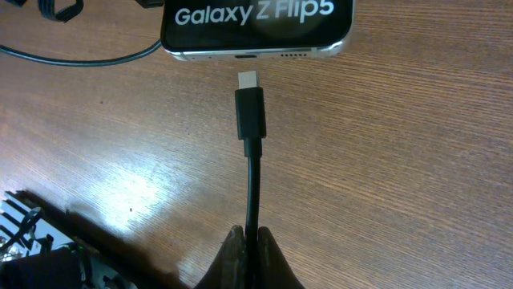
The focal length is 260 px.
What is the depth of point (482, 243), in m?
0.175
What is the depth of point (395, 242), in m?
0.195
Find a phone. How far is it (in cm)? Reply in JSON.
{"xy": [214, 29], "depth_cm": 9.4}
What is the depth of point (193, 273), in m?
0.264
